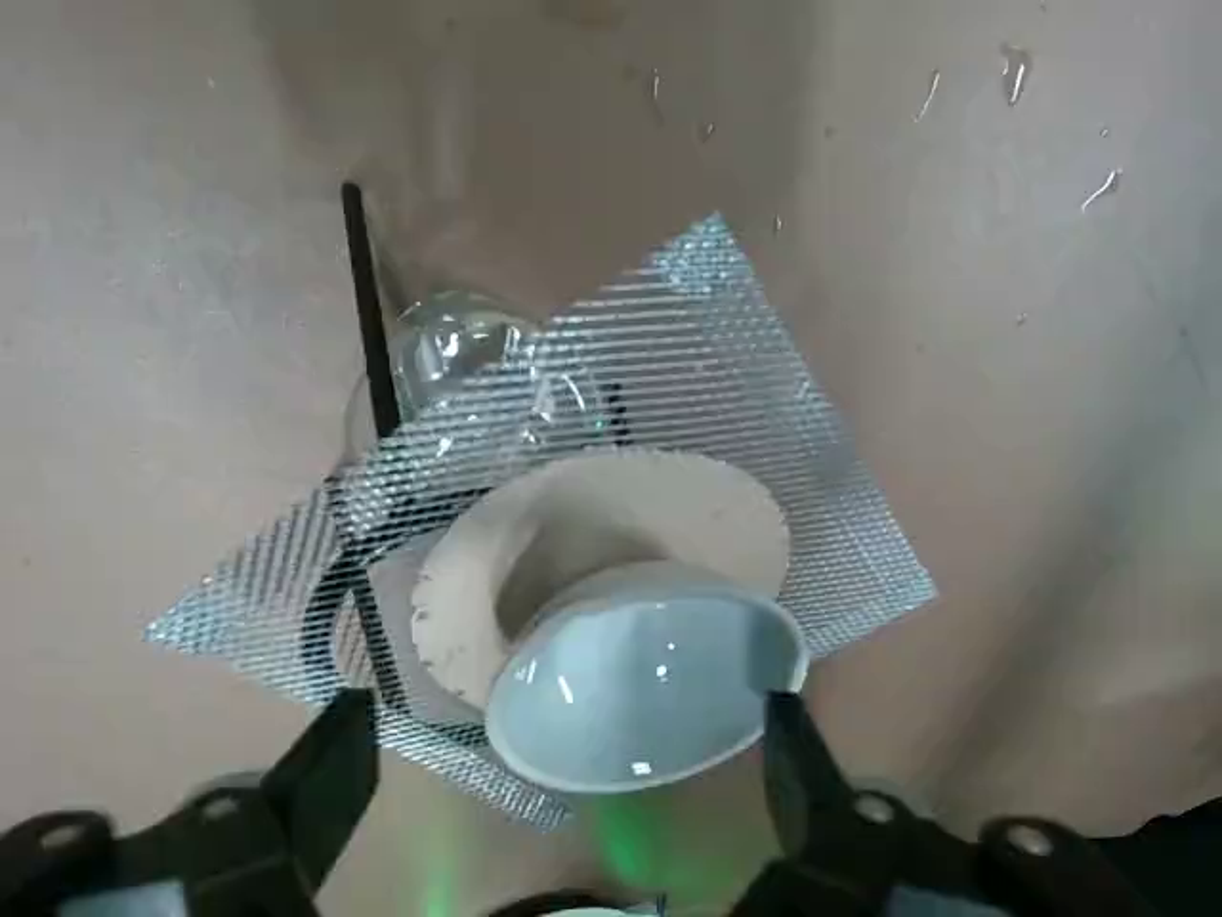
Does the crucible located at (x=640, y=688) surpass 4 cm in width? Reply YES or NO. YES
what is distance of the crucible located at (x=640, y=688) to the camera The camera is 5.8 in from the crucible located at (x=640, y=688).
